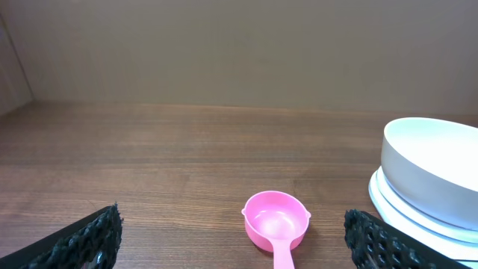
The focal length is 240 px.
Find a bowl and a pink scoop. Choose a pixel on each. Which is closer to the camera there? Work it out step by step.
Bowl: at (430, 145), depth ≈ 35.1 cm
Pink scoop: at (276, 214), depth ≈ 30.9 cm
Depths: 30.9 < 35.1
Answer: pink scoop
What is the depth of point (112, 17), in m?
0.518
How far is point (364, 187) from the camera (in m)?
0.372
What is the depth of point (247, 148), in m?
0.455
